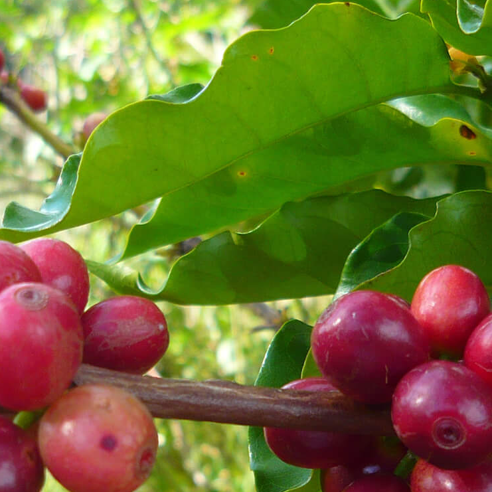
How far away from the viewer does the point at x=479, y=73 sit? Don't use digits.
twenty centimetres
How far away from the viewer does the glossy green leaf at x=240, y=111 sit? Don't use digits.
eighteen centimetres
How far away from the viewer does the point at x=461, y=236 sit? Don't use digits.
eighteen centimetres
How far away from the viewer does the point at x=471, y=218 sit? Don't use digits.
seventeen centimetres
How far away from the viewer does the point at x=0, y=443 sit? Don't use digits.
thirteen centimetres
